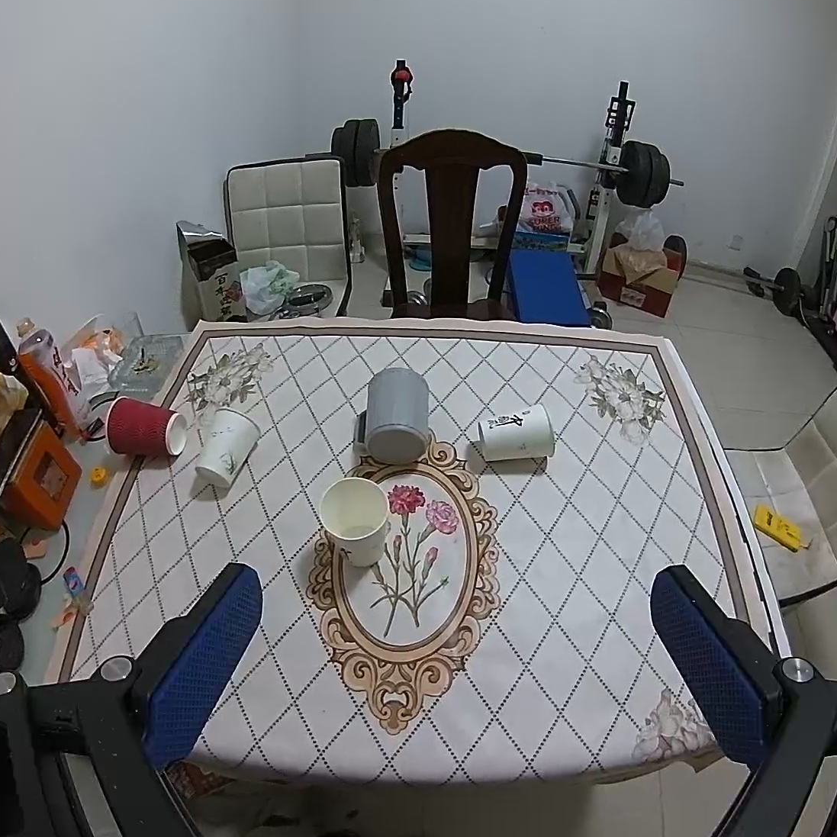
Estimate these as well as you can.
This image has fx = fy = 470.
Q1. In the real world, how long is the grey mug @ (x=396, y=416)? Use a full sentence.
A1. The longest measurement of the grey mug @ (x=396, y=416) is around 12.6 cm.

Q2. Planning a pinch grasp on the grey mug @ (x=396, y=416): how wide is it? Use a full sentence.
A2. The estimated width of the grey mug @ (x=396, y=416) is 7.9 cm.

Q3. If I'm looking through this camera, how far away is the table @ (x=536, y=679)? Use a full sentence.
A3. The table @ (x=536, y=679) is at a depth of 43.2 cm.

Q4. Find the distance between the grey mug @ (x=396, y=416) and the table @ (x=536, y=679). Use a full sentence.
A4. Between the grey mug @ (x=396, y=416) and the table @ (x=536, y=679), the distance is 33.8 cm.

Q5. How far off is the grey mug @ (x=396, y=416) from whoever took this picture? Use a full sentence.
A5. Measured from the camera, the grey mug @ (x=396, y=416) is 56.0 cm away.

